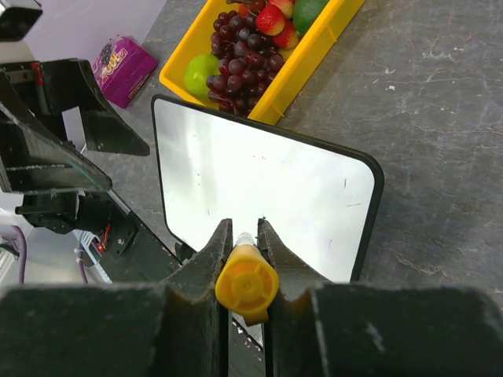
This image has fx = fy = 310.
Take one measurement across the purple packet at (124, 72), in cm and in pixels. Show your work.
Physical span ~ 11.4 cm
Edges: (100, 53), (141, 85)
Span in the image = sqrt((141 - 100)**2 + (85 - 53)**2) = 52 px
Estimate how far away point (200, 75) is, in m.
0.475
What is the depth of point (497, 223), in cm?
28.2
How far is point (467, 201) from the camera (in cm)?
29.9
